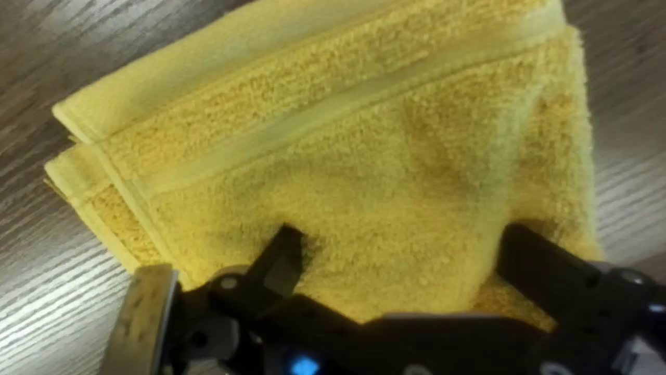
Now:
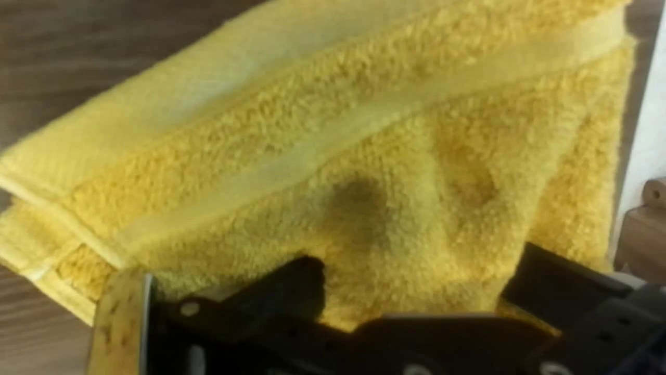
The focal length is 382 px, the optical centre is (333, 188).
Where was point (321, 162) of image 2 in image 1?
moved
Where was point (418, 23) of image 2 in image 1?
moved
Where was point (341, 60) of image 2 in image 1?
moved
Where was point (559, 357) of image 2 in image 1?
on the gripper
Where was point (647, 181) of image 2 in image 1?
out of view
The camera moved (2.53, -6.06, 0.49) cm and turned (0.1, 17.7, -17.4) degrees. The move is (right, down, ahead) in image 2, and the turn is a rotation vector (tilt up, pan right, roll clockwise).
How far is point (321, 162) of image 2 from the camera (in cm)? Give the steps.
Same point in image 1: it moved, so can't triangulate
Depth by eye ≈ 11.6 cm
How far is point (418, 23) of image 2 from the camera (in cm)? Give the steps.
Same point in image 1: it moved, so can't triangulate
Depth by eye ≈ 10.4 cm
